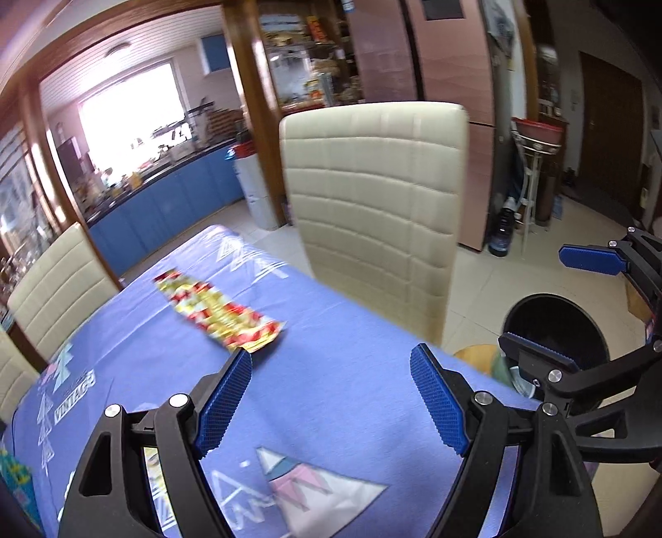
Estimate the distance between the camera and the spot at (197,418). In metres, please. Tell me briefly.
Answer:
I'd estimate 0.06 m.
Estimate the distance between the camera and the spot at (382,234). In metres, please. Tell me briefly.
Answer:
I'd estimate 0.45 m.
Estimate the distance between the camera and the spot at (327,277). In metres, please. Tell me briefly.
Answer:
I'd estimate 0.67 m.
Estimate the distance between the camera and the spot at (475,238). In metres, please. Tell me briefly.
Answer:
I'd estimate 1.36 m.
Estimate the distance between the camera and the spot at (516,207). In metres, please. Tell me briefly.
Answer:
I'd estimate 1.39 m.
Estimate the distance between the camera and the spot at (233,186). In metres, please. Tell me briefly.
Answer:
I'd estimate 2.82 m.
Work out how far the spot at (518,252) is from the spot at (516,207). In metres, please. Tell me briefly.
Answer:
They're about 0.34 m apart.
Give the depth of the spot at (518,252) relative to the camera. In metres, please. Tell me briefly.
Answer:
It's about 1.34 m away.
